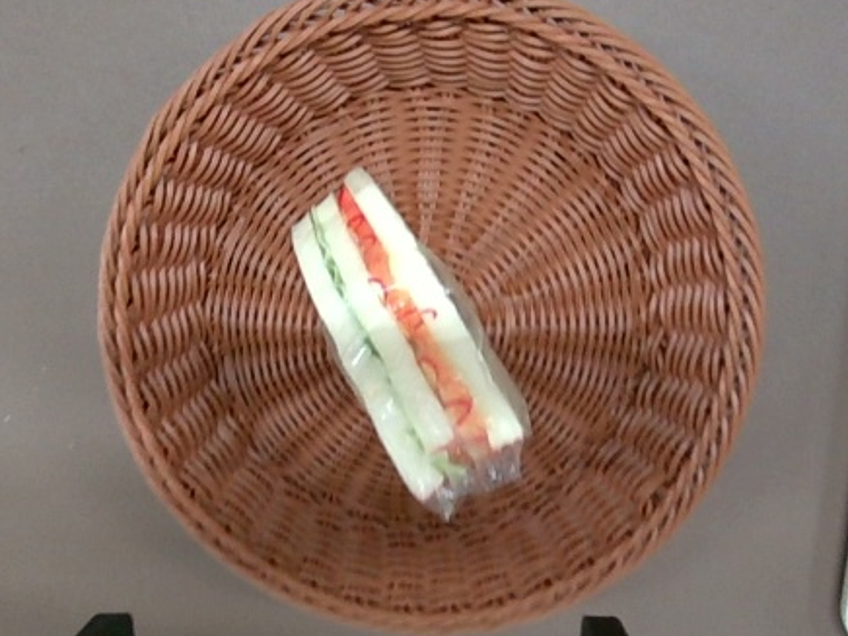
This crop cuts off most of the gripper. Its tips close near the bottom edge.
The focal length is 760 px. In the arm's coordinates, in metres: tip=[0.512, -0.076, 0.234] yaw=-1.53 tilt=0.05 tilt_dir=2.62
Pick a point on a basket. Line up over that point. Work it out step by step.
Basket: at (541, 152)
Spot straight below the gripper: (392, 466)
Gap right in the image ≈ 0.066 m
Gap up in the image ≈ 0.119 m
Image right, in the arm's axes = (cos(yaw), sin(yaw)) = (cos(-1.53), sin(-1.53)) = (0.041, -0.999)
Image up, in the arm's axes = (-sin(yaw), cos(yaw)) = (0.999, 0.041)
Move = gap right × image right + gap up × image up = 0.066 × (0.041, -0.999) + 0.119 × (0.999, 0.041) = (0.122, -0.061) m
Goal = tip + move = (0.512, -0.076) + (0.122, -0.061) = (0.634, -0.137) m
Distance to move = √(0.122² + (-0.061)²) = 0.136 m
Already lined up (within 0.02 m)? 0.136 ≥ 0.02, so no
